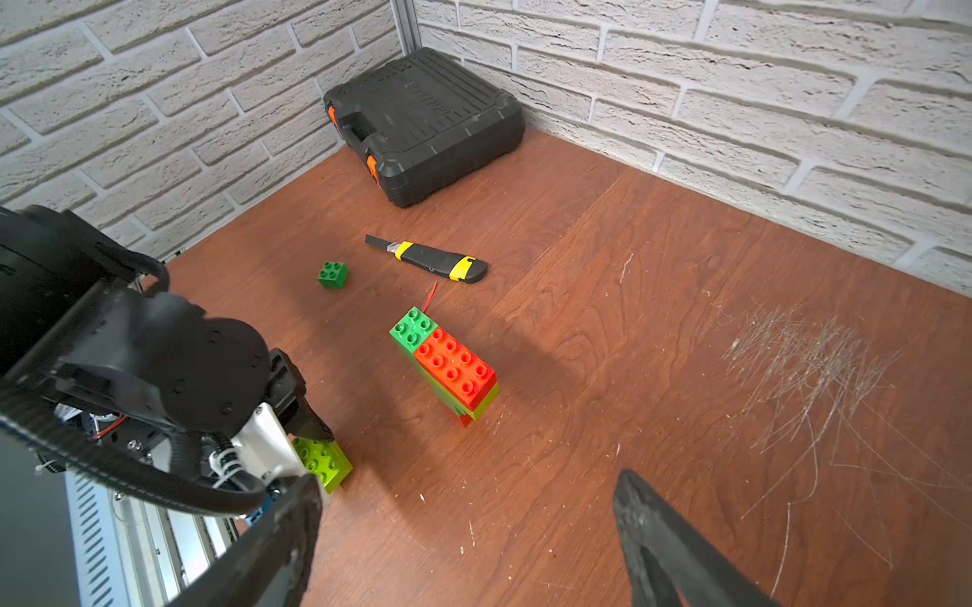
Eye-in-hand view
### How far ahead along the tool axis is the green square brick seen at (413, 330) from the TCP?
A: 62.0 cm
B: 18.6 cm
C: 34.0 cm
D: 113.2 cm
B

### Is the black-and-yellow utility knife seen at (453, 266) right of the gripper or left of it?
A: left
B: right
A

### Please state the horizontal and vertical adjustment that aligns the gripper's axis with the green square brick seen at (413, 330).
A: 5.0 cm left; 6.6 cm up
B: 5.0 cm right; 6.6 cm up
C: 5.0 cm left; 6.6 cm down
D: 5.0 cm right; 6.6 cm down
C

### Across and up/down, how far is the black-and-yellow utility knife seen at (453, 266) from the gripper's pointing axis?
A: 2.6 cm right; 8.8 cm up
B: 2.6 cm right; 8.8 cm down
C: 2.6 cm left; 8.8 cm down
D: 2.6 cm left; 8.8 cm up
C

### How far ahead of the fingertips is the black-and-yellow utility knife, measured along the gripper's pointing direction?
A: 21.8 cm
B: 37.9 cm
B

